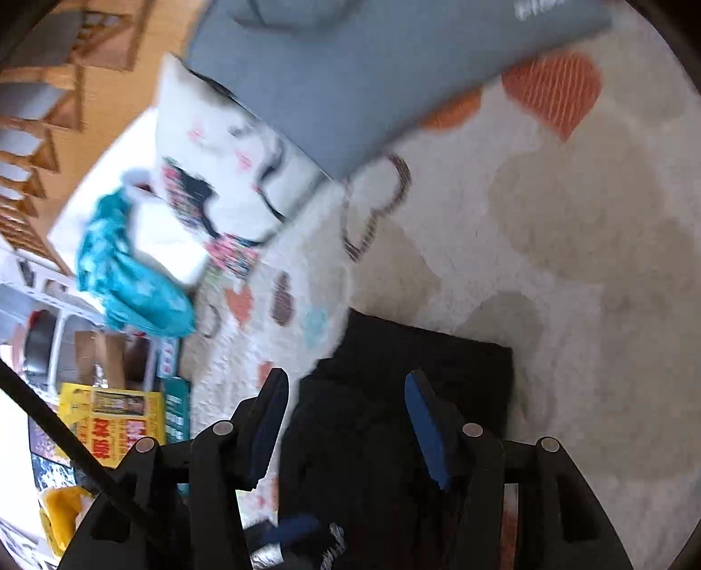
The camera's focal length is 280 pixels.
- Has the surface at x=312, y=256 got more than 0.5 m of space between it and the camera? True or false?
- false
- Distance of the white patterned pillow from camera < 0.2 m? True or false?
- false
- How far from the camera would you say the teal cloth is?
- 0.557 m
